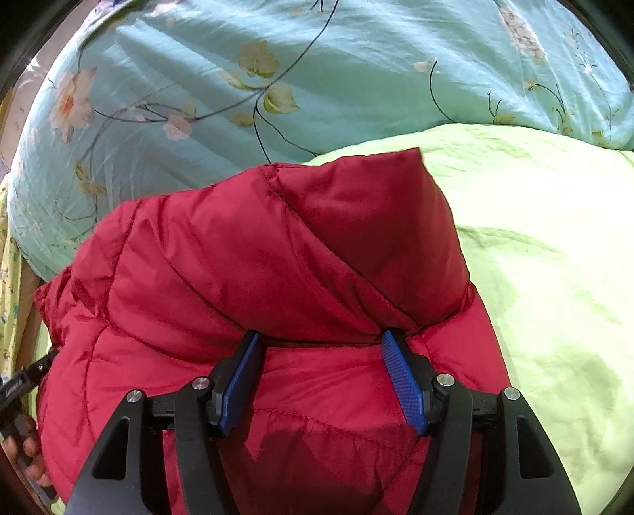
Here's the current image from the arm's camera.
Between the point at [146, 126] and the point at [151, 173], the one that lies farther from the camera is the point at [151, 173].
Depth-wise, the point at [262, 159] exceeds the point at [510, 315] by 5 inches.
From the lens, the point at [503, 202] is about 6 inches away.
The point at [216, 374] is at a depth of 3 inches.
